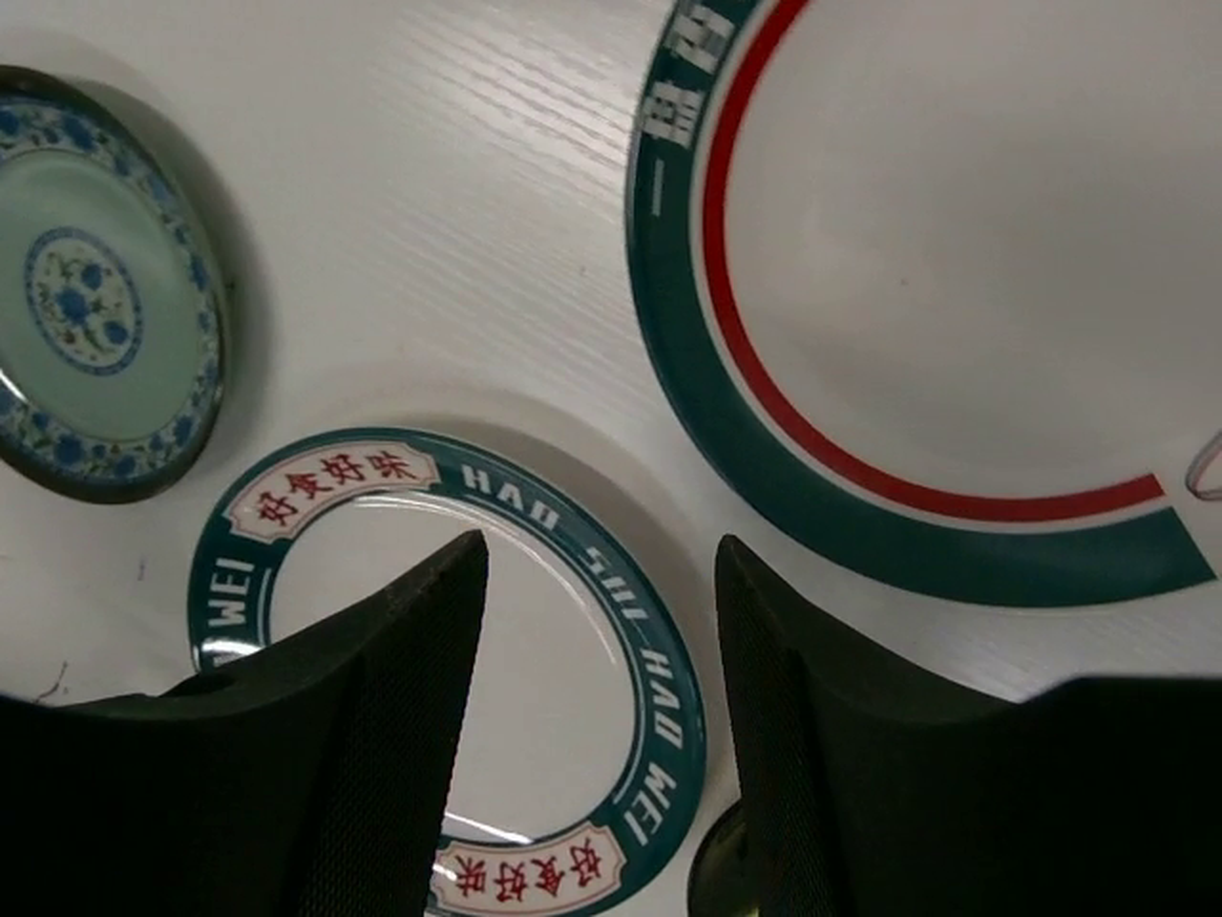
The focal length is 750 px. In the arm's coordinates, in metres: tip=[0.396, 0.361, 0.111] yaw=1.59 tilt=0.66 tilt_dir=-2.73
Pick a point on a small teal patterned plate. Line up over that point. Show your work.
Small teal patterned plate: at (111, 291)
Where the gripper would land: (691, 444)
Offset right in the picture ≈ -0.210 m
Offset up in the picture ≈ 0.042 m
Picture right, in the arm's axes = (cos(yaw), sin(yaw)) = (cos(1.59), sin(1.59)) = (-0.019, 1.000)
Picture up, in the arm's axes = (-sin(yaw), cos(yaw)) = (-1.000, -0.019)
Move = offset right · picture right + offset up · picture up = -0.210 · (-0.019, 1.000) + 0.042 · (-1.000, -0.019) = (-0.038, -0.211) m
New position = tip + move = (0.396, 0.361) + (-0.038, -0.211) = (0.358, 0.150) m
Length of the move = √((-0.038)² + (-0.211)²) = 0.214 m
Lined up before moving (within 0.02 m)? 0.214 ≥ 0.02, so no
